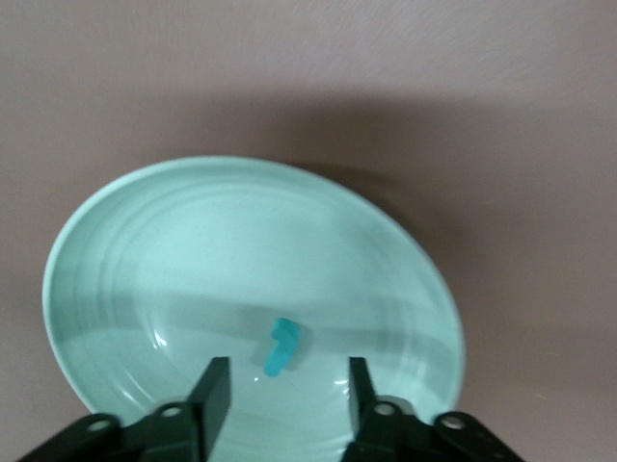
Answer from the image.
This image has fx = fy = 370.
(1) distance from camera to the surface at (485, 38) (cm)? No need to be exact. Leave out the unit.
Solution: 13
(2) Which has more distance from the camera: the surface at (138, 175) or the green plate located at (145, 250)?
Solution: green plate located at (145, 250)
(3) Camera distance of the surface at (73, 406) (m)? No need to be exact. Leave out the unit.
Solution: 0.24
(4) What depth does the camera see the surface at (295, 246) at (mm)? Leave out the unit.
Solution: 172
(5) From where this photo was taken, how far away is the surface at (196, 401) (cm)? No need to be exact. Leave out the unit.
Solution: 12
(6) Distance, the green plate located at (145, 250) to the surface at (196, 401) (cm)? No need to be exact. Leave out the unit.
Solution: 9
